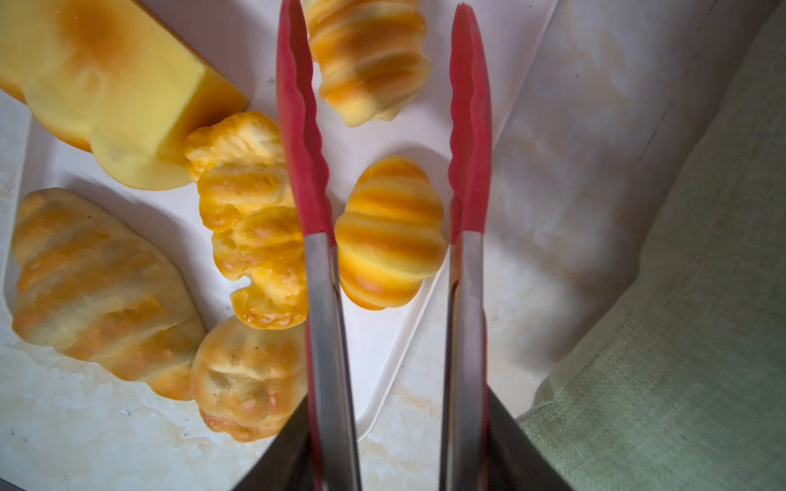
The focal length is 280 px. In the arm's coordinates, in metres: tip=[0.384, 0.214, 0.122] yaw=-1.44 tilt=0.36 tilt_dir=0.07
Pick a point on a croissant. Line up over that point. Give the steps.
Croissant: pixel (105, 305)
Where the gripper would land: (393, 298)
Gap right in the picture: about -0.164 m
Gap up in the picture: about 0.009 m (as if seen from straight overhead; perspective puts the point's pixel below the landing spot)
Picture right, in the arm's axes = (cos(yaw), sin(yaw)) = (cos(-1.44), sin(-1.44)) = (0.130, -0.991)
Picture up, in the arm's axes = (-sin(yaw), cos(yaw)) = (0.991, 0.130)
Move = gap right * picture right + gap up * picture up = -0.164 * (0.130, -0.991) + 0.009 * (0.991, 0.130) = (-0.012, 0.164) m
New position = tip + move = (0.384, 0.214) + (-0.012, 0.164) = (0.372, 0.378) m
Distance to move = sqrt((-0.012)^2 + 0.164^2) = 0.164 m
Already lined up (within 0.02 m)? 0.164 >= 0.02, so no
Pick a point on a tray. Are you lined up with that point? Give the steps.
Tray: pixel (227, 29)
Where the gripper would land: (393, 298)
Gap right in the picture: about -0.106 m
Gap up in the picture: about 0.165 m
Picture right, in the arm's axes = (cos(yaw), sin(yaw)) = (cos(-1.44), sin(-1.44)) = (0.130, -0.991)
Picture up, in the arm's axes = (-sin(yaw), cos(yaw)) = (0.991, 0.130)
Move = gap right * picture right + gap up * picture up = -0.106 * (0.130, -0.991) + 0.165 * (0.991, 0.130) = (0.150, 0.126) m
New position = tip + move = (0.384, 0.214) + (0.150, 0.126) = (0.534, 0.340) m
Distance to move = sqrt(0.150^2 + 0.126^2) = 0.196 m
Lined up (within 0.02 m)? 0.196 >= 0.02, so no
